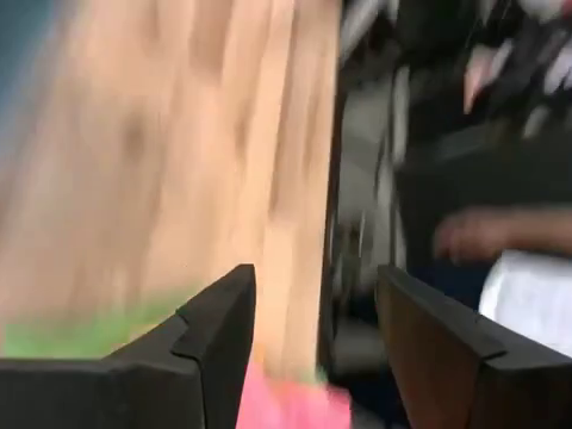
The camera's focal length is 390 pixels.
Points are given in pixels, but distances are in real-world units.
Now find how far the spot at x=420, y=42 is from the spot at x=255, y=28.
Between the spot at x=255, y=28 and the spot at x=420, y=42, the distance is 41.4 cm.
Along the optical axis, what's the offset from the spot at x=435, y=341 to the spot at x=255, y=28?
The spot at x=255, y=28 is farther from the camera than the spot at x=435, y=341 by 36.6 cm.
What's the distance to the spot at x=420, y=42 from the camera position?
The z-distance from the camera to the spot at x=420, y=42 is 71.8 cm.
Tell me the distance from the viewpoint to the spot at x=75, y=387.
The spot at x=75, y=387 sits 3.4 cm from the camera.
The spot at x=88, y=331 or the spot at x=434, y=53: which one is farther away from the camera?
Of the spot at x=88, y=331 and the spot at x=434, y=53, the more remote from the camera is the spot at x=434, y=53.
Range to the spot at x=60, y=252?
Relative to the camera, the spot at x=60, y=252 sits at a depth of 26.7 cm.
